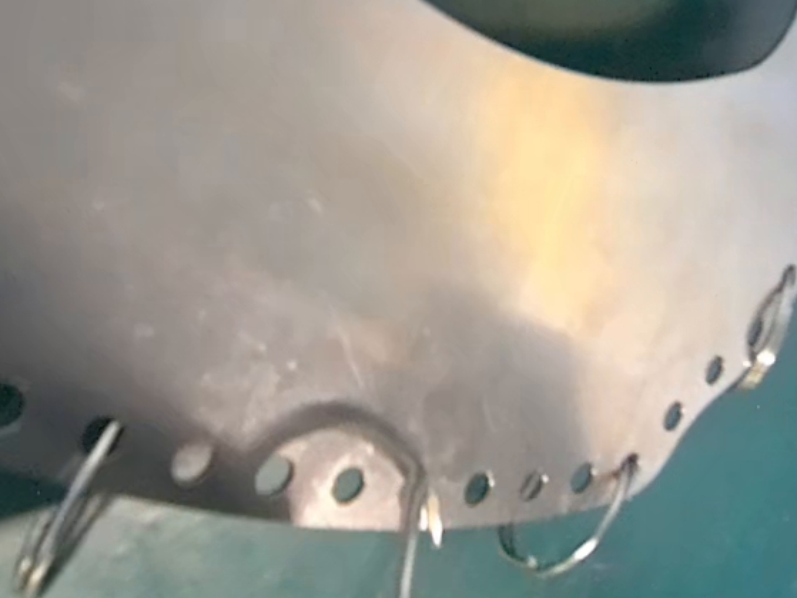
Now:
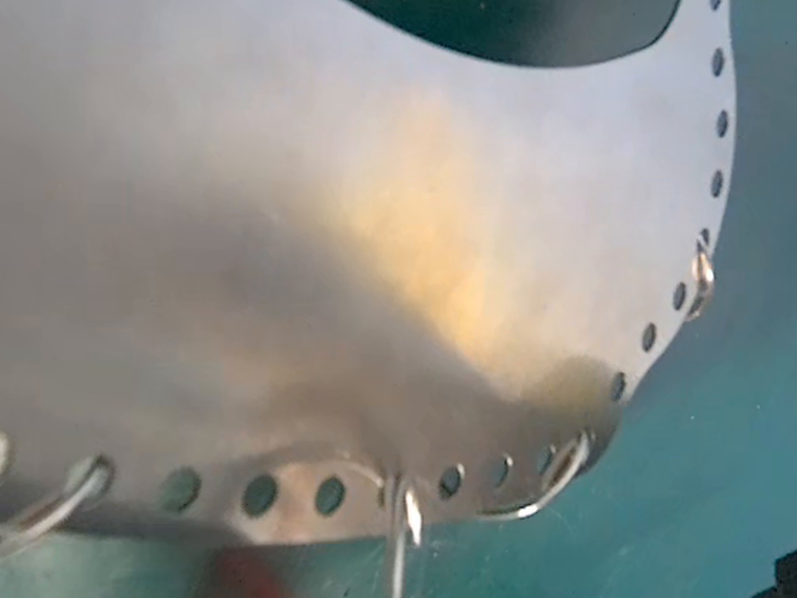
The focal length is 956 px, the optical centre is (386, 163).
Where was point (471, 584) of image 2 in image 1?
out of view
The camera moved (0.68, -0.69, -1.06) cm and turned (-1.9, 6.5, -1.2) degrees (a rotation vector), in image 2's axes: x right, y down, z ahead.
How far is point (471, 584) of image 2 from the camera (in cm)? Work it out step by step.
Match in image 1: out of view, so can't triangulate
Depth ≈ 20.0 cm
